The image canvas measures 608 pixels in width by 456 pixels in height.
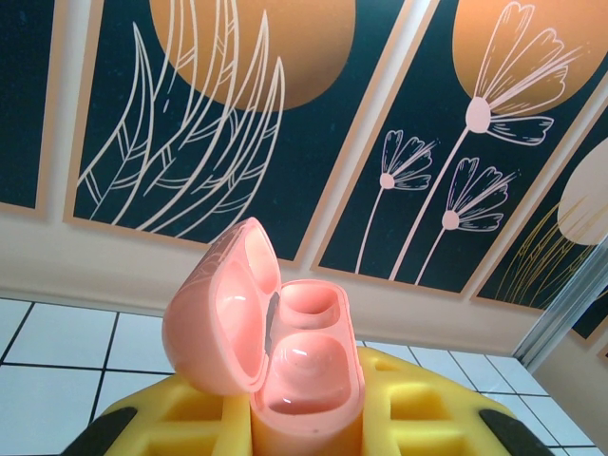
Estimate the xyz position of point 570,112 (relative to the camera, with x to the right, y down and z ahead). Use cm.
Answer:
(41.7, -18.3, 57.8)

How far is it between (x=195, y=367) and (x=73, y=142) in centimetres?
46.5

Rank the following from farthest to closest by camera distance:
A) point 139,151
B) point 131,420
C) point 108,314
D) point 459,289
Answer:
point 459,289 > point 108,314 > point 139,151 > point 131,420

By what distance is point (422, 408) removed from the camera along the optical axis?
70 mm

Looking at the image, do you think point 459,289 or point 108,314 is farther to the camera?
point 459,289

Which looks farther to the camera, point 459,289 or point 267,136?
point 459,289

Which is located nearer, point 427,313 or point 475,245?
point 475,245

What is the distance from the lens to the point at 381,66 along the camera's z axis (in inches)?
18.69

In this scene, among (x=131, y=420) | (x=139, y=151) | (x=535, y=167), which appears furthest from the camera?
(x=535, y=167)

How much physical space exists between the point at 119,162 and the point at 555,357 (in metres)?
0.921

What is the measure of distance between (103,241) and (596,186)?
2.684ft

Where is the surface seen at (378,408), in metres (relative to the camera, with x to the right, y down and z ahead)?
(0.013, 0.030, 0.063)

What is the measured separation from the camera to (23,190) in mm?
447

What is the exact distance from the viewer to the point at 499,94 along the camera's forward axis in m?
0.533

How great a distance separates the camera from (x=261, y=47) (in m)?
0.433

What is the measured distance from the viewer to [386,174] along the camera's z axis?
1.815 ft

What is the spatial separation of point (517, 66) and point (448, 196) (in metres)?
0.202

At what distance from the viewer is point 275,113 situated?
0.473 meters

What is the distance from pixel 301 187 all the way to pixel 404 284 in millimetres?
278

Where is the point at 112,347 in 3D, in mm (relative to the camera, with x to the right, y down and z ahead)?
(-235, 145, 461)

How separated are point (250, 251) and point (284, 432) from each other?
0.048 m

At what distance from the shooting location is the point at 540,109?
1.843 ft

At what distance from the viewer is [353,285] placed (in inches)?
25.29
